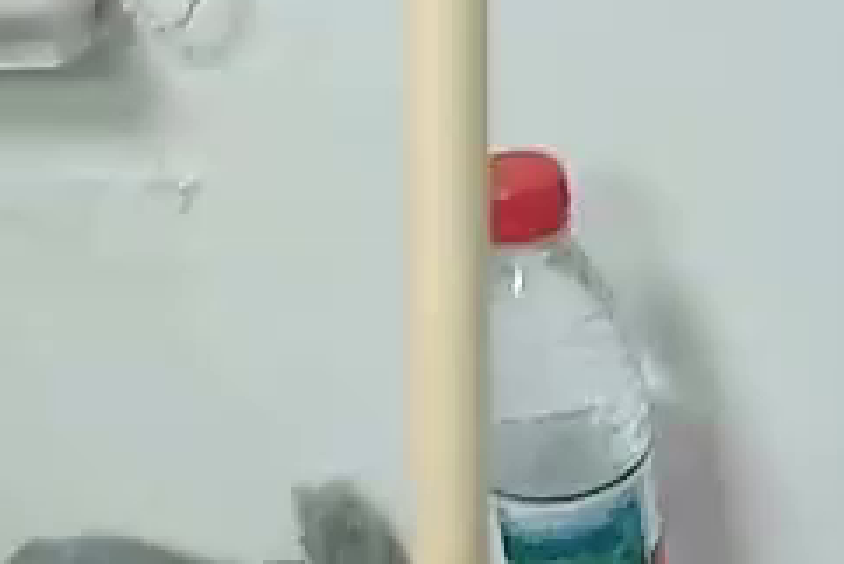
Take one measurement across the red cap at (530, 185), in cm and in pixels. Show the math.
Physical size ≈ 2.6 cm
Opposite edges: (530, 152), (530, 239)
Size in pixels = 239 − 152 = 87 px
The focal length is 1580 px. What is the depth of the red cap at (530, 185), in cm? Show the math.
Distance from the camera = focal length × physical size / size in pixels = 1580 × 2.6 / 87 = 47.2 cm
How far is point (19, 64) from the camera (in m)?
0.54
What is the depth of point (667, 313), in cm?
55.5
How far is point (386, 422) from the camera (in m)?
0.62
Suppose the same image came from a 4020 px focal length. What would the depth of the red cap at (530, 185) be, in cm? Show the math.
Distance from the camera = focal length × physical size / size in pixels = 4020 × 2.6 / 87 = 120.1 cm
